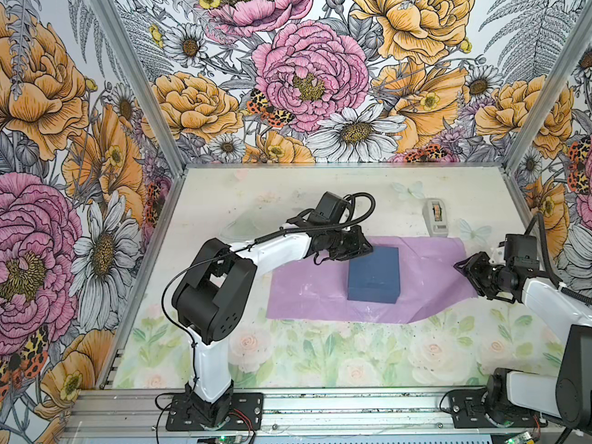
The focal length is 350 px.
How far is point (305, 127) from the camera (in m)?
1.17
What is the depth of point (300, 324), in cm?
87.8
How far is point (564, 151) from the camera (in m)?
1.01
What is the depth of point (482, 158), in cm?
129.4
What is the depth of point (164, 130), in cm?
113.1
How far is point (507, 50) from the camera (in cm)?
98.0
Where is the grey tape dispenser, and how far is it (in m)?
(434, 208), 1.061 m
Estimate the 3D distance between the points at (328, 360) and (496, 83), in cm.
91.7
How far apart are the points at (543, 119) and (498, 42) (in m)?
0.32
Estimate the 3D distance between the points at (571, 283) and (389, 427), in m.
0.65
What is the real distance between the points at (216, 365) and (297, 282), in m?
0.38
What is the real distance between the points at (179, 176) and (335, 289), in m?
0.74
